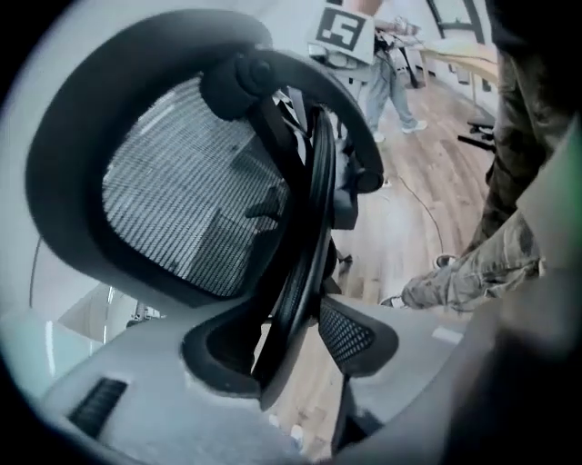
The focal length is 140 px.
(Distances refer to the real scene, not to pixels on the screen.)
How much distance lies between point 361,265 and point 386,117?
186.4 centimetres

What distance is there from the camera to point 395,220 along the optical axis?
2.712ft

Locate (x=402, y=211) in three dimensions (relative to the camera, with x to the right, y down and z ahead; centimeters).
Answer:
(78.9, -14.2, 81.3)

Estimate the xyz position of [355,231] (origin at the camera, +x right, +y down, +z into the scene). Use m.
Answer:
(0.489, 0.000, 0.993)

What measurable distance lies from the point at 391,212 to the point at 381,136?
98.3 cm

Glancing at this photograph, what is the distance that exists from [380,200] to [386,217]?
16.4 cm

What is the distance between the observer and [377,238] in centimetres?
86.1

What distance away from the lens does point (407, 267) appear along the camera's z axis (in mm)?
665

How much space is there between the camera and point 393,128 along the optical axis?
3.619ft

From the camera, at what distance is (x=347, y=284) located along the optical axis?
0.856 meters

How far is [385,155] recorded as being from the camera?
3.459 feet

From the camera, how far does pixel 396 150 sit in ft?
3.264

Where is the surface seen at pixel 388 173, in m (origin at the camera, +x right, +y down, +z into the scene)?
(0.835, -0.499, 0.979)

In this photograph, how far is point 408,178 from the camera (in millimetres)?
855

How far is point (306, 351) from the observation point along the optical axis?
775mm
